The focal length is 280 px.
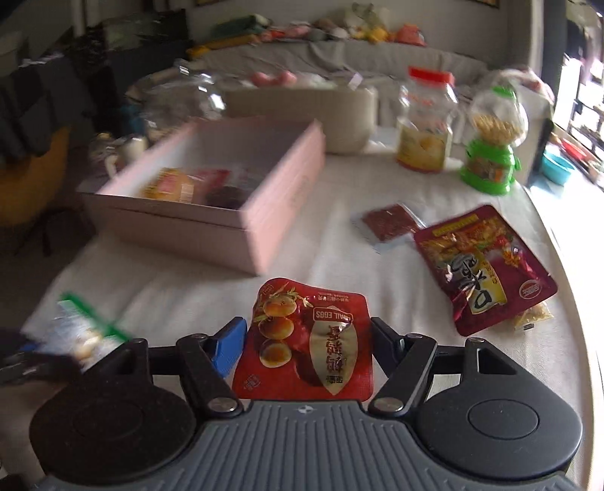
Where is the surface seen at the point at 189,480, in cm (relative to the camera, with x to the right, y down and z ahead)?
(-1.9, 3.7, 3.3)

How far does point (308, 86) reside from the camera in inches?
13.44

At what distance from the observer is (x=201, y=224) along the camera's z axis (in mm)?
217

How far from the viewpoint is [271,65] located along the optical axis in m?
1.768

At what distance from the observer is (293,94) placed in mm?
343

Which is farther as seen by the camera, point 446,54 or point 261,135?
point 446,54

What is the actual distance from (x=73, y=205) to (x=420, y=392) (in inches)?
62.72

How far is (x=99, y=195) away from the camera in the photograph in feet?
0.799

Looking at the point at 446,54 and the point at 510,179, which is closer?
the point at 510,179

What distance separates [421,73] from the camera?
293 millimetres

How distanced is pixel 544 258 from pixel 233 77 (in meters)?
2.235

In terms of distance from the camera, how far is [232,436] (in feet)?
0.147

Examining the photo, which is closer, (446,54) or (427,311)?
(427,311)

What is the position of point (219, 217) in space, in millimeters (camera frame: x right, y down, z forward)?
(-66, -30, 205)

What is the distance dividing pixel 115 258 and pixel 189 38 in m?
2.729

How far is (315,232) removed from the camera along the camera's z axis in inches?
10.93

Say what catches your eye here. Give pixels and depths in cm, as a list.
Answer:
- green-topped packet (87,332): 13.5 cm
- green candy dispenser (491,151): 30.4 cm
- red-lidded jar (427,124): 32.8 cm
- pink box (279,211): 25.1 cm
- large dark red pouch (483,264): 19.9 cm
- beige basin (302,109): 35.3 cm

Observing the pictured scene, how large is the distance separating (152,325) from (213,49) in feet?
8.193
